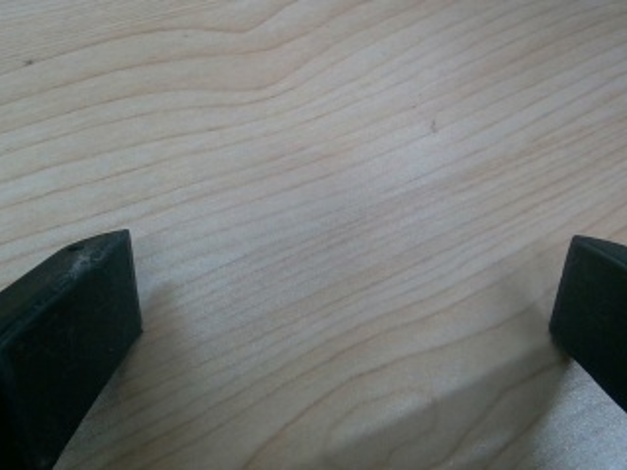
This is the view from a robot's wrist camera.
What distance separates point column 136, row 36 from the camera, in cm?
13.4 cm
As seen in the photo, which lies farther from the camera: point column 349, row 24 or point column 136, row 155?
point column 349, row 24
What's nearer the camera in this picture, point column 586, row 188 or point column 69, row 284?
point column 69, row 284
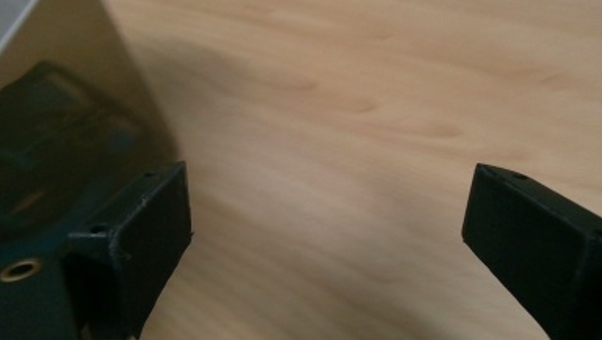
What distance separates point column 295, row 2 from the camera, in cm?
27.7 cm
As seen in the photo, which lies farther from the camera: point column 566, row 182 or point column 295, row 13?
point column 295, row 13
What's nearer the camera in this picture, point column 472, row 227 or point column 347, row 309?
point column 472, row 227
